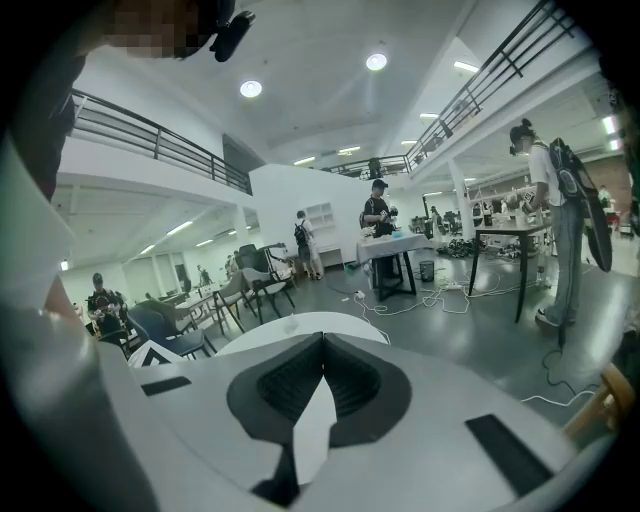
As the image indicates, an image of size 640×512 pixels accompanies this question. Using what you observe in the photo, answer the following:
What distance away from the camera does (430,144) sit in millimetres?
3935

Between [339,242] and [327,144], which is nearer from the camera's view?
[339,242]

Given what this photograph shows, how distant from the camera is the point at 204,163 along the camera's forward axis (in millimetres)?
2709

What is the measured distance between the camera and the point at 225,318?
2.379 m

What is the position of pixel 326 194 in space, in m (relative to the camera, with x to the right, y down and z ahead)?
(0.104, -1.865, 4.338)

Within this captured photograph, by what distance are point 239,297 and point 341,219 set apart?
11.250ft

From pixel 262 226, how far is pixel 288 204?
1.117 m

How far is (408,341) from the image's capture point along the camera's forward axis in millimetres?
1082

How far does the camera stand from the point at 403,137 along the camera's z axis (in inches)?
252.03

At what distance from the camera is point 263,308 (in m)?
2.560

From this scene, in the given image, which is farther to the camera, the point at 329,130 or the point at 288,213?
the point at 329,130

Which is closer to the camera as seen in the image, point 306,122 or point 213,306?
point 213,306

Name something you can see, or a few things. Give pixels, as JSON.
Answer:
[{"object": "round ceiling lights", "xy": [249, 89]}, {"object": "railings", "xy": [151, 139]}]

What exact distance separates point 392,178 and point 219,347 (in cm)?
728.9

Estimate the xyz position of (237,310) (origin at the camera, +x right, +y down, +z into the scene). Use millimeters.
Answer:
(-1453, 922, 2276)

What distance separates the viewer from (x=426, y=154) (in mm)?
4292

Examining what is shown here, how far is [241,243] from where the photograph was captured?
150.95 inches

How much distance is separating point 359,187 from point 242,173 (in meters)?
3.924
